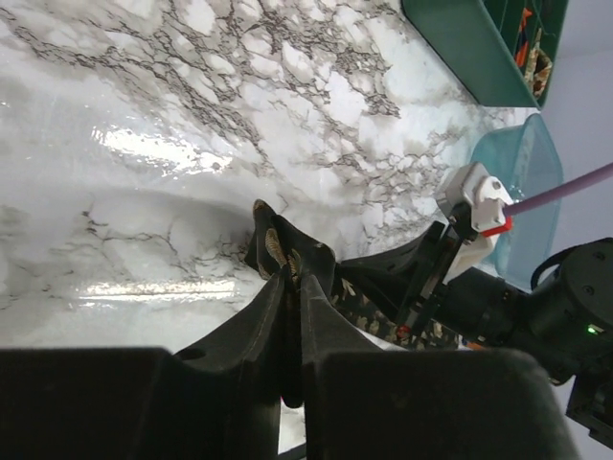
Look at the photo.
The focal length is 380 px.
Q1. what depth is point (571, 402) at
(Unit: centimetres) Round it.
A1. 27 centimetres

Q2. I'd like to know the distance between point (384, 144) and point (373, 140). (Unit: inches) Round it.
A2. 1 inch

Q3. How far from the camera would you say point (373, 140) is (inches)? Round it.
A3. 16 inches

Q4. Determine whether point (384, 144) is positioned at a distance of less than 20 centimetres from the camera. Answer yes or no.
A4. No

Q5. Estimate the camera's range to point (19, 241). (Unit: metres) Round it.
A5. 0.20 metres

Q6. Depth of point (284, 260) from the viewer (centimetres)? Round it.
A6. 15 centimetres

